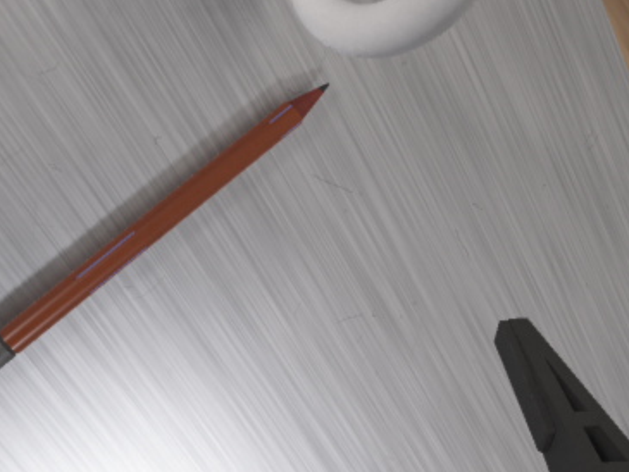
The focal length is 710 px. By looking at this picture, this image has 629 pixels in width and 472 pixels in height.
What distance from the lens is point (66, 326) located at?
17.9 centimetres

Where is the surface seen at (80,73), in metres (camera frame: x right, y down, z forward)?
(-0.057, -0.040, 0.167)

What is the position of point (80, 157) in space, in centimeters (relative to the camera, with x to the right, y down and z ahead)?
(-5.8, -1.9, 17.2)

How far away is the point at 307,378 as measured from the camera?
8.30 inches

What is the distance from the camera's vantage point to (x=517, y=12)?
0.214 meters

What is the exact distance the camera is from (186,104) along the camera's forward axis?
0.180m

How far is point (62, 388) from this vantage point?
182 mm

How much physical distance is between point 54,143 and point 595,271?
7.03 inches

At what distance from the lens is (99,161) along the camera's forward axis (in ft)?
0.570

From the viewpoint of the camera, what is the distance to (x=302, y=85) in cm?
19.2

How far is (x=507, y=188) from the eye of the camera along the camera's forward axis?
22.6cm
